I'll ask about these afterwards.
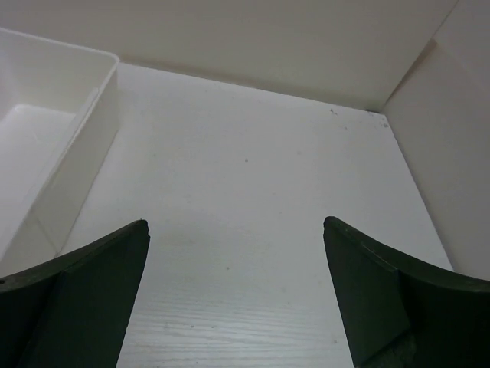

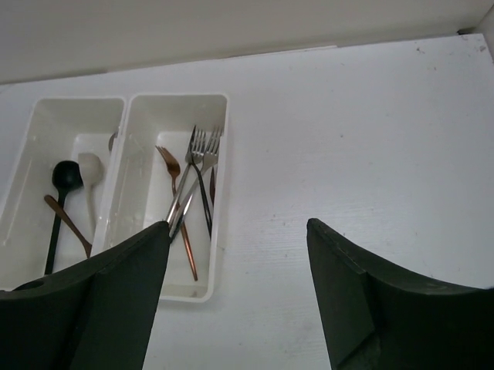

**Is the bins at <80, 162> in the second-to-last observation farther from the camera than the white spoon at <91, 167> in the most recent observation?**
no

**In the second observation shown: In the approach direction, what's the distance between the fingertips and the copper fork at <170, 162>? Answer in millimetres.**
about 253 mm

